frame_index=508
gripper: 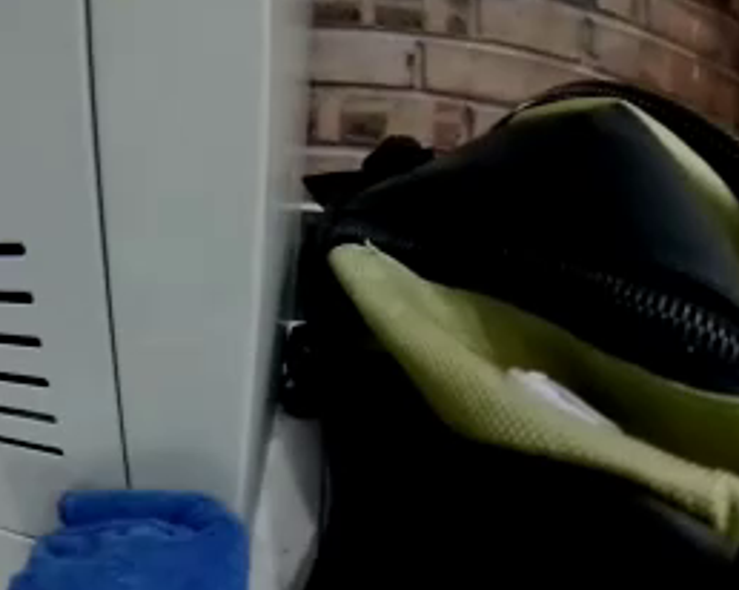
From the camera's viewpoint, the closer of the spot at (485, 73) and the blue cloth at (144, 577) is the blue cloth at (144, 577).
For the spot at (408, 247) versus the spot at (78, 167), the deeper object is the spot at (408, 247).
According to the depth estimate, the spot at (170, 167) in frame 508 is 7.3 centimeters from the camera.
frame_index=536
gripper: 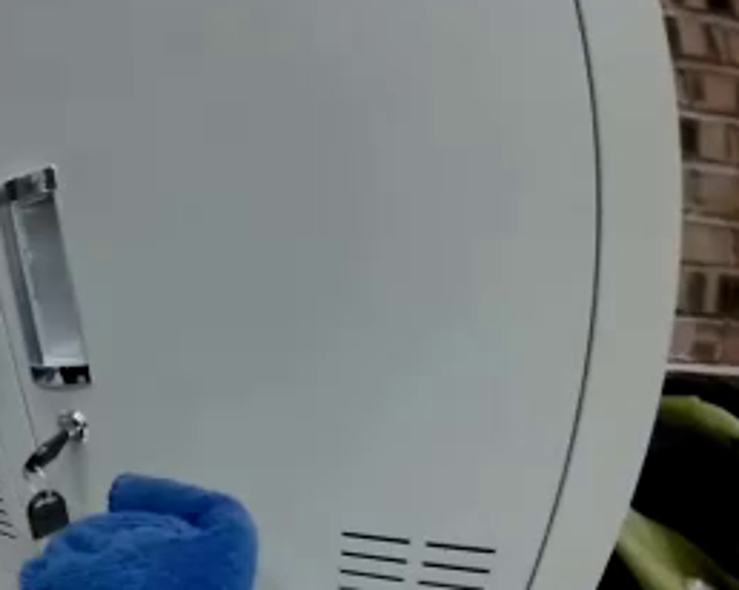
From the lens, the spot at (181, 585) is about 6.6 centimeters away.
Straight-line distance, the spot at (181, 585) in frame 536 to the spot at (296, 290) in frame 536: 11.4 centimeters.
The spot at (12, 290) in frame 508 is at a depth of 7.4 centimeters.
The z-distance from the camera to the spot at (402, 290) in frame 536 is 16.2 centimeters.
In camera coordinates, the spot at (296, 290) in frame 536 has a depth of 16.4 centimeters.
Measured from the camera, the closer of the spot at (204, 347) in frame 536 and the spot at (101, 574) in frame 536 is the spot at (101, 574) in frame 536.
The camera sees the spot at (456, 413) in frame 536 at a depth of 16.7 centimeters.
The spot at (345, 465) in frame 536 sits 17.2 centimeters from the camera.
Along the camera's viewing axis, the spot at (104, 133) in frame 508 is 6.9 centimeters out.
